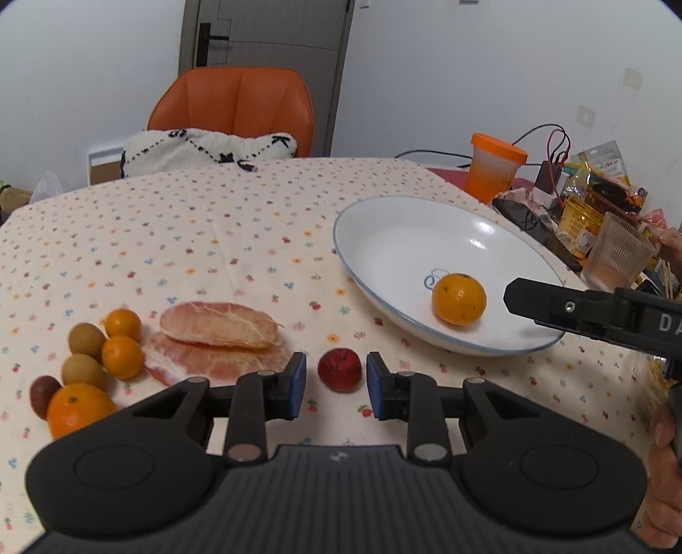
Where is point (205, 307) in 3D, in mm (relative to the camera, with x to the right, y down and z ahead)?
(-79, 13, 177)

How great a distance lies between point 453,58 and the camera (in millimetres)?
900

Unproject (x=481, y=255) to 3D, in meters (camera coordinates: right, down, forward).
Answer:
(0.144, -0.029, 0.296)

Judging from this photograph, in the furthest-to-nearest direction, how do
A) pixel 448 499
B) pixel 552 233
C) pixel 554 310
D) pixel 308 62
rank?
1. pixel 308 62
2. pixel 552 233
3. pixel 554 310
4. pixel 448 499

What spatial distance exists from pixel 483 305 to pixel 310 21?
175.6 centimetres

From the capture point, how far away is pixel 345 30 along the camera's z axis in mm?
1337

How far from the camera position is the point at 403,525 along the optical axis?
4.0cm

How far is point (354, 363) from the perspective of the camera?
0.168m

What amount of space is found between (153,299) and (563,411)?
0.309 m

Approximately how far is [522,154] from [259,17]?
4.866ft

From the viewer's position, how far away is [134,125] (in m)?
1.179

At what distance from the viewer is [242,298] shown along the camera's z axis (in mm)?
220

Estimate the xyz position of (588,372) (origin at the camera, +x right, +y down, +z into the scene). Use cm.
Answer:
(21.7, 7.6, 20.4)

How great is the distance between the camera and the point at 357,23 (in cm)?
127.8

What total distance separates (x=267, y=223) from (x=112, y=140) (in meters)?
1.498

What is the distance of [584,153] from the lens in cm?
56.8

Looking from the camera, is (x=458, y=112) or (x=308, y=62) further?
(x=308, y=62)

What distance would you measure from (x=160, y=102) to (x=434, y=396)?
969mm

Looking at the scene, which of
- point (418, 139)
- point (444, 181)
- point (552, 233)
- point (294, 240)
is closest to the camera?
point (294, 240)

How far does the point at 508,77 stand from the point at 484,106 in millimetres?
146

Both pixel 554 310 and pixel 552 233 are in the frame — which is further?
pixel 552 233

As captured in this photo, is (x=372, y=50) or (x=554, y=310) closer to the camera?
(x=554, y=310)

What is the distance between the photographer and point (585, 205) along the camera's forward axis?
36.2cm
